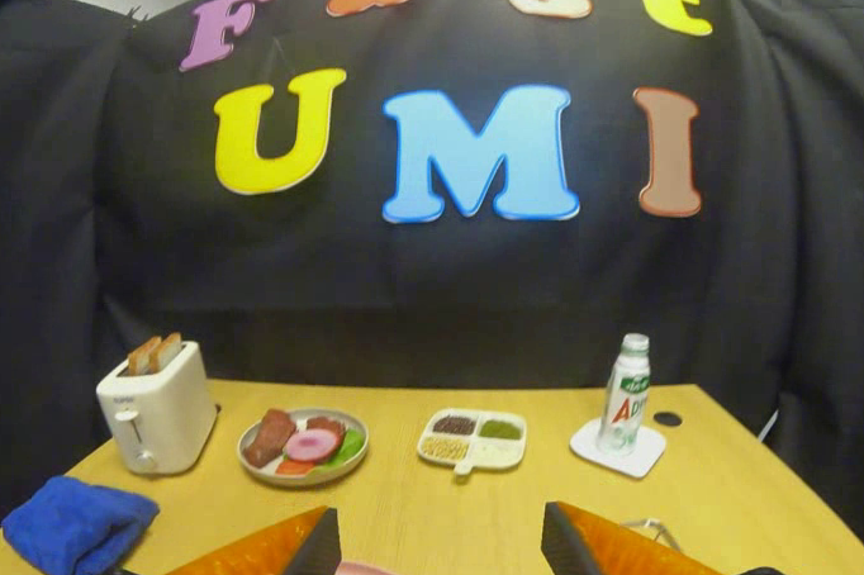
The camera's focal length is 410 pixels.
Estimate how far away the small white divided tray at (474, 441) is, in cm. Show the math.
Real size ≈ 16.0 cm
Opposite edges: (418, 442), (526, 442)
Size in pixels = 526 - 418 = 108 px
Distance = focal length × real size / size in pixels = 410 × 16.0 / 108 = 60.7 cm
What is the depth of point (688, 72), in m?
0.52
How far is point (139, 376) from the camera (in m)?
0.43
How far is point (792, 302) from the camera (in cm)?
61.5
